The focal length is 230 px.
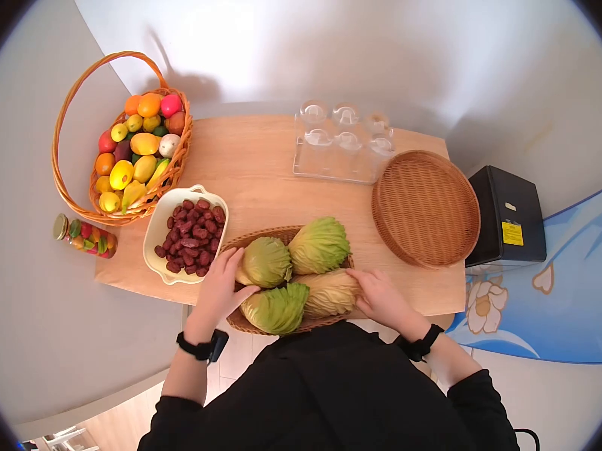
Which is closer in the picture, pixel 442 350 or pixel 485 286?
pixel 442 350

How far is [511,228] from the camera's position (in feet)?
1.519

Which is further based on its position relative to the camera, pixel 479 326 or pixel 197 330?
pixel 479 326

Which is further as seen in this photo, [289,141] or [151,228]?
[289,141]

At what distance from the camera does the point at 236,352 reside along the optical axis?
1220 millimetres

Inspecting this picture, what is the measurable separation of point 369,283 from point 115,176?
25.23 inches

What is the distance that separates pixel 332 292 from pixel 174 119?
60.6 cm

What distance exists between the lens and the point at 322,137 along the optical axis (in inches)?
19.07

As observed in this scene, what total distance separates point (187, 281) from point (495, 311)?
1.209 m

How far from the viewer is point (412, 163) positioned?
65.0cm

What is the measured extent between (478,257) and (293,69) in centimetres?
85.3

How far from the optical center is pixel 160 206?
1.718 ft

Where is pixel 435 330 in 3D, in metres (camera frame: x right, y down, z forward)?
(0.246, 0.191, 0.339)

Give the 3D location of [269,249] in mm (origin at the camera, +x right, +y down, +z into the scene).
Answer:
(-60, 45, 432)

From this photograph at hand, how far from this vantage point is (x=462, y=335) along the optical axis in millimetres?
915

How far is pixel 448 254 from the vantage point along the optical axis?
56.8cm

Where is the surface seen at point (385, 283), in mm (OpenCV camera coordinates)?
(158, 108, 402)

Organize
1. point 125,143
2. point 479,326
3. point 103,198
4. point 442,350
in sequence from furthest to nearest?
point 479,326 > point 125,143 > point 103,198 > point 442,350

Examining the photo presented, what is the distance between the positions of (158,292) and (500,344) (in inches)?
51.60

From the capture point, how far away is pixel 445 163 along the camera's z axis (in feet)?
1.991

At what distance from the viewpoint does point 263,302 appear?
39.4cm

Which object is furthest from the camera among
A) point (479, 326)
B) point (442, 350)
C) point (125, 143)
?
point (479, 326)

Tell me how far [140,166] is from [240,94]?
0.457 meters
